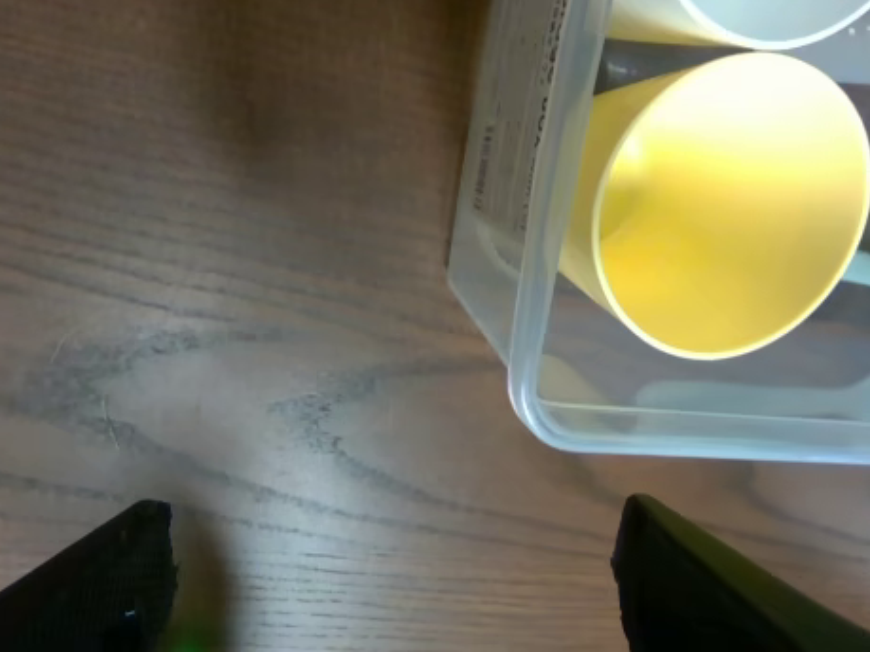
**Question:** How far forward, along the gripper's axis, is the white cup at (x=749, y=8) from the tips of the jaws in cm?
**Answer:** I'd say 8.7 cm.

**Question:** how much left or right till im lined up with the white cup at (x=749, y=8)
Measure in cm.
**Answer:** Roughly 8.6 cm to the right.

**Question:** In the eye-in-hand camera, how far vertically is the white cup at (x=749, y=8) from the gripper's approach line in cm?
**Answer:** Around 7.3 cm up, I think.

